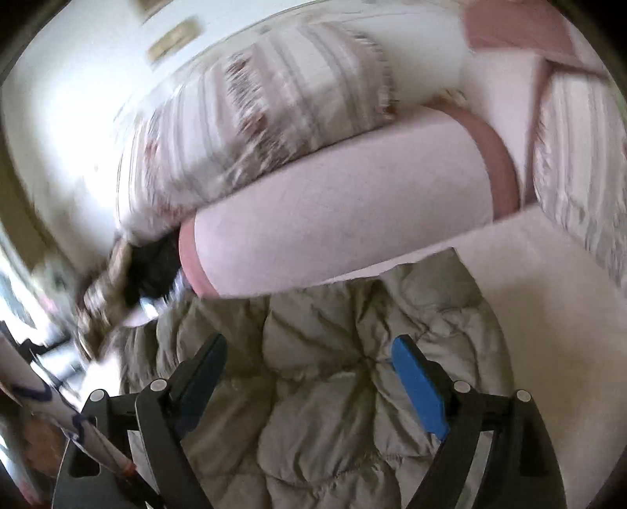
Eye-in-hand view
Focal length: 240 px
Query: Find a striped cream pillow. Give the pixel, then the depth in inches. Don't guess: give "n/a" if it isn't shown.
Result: (251, 114), 14.7 inches
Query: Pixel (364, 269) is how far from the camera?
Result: 17.5 inches
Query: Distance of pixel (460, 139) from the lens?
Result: 14.0 inches
